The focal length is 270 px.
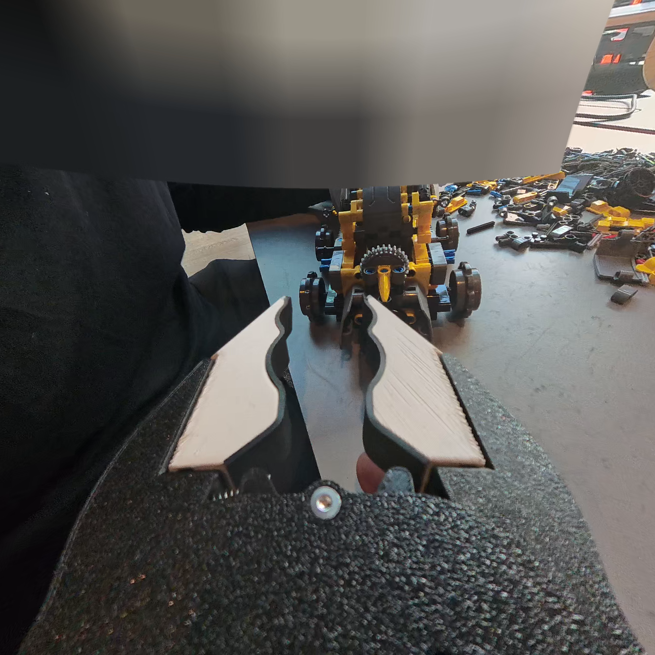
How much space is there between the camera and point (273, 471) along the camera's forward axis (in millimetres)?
157

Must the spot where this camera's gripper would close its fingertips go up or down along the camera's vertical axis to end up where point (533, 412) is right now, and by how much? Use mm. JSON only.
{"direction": "down", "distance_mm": 61}

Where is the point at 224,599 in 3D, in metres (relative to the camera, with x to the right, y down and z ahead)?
(-0.015, 0.040, 0.041)

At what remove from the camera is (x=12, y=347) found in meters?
0.138

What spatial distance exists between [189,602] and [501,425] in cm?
7.4

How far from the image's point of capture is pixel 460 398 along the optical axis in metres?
0.079

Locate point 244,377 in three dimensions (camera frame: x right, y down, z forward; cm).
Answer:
(-2.6, 1.6, 8.5)

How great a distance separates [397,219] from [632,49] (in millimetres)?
2482

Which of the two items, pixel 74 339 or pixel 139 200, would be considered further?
pixel 139 200

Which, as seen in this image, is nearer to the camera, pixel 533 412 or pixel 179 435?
pixel 179 435

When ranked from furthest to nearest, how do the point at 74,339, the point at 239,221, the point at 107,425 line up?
1. the point at 239,221
2. the point at 107,425
3. the point at 74,339

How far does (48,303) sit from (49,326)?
0.043 feet

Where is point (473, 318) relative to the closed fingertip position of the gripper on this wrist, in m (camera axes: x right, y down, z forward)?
(0.110, 0.007, 0.053)

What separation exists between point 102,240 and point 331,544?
227 millimetres

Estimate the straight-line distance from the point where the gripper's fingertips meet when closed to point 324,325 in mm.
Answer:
74

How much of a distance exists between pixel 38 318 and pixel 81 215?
0.231 feet

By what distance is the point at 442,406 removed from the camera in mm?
76

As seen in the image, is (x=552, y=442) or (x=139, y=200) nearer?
(x=552, y=442)

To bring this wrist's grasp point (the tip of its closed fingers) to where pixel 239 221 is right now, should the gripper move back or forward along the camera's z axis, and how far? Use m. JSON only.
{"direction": "forward", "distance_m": 0.247}

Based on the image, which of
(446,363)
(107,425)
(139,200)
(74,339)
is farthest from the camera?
(139,200)

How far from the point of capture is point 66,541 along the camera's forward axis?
0.613 feet

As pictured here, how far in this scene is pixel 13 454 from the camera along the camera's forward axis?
141 mm

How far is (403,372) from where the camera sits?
0.288ft

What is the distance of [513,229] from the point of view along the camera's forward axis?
0.281 m

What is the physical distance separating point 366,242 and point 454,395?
0.426 ft

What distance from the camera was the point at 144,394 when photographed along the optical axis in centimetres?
23.0

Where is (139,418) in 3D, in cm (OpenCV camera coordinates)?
(-15.5, 7.5, 22.7)
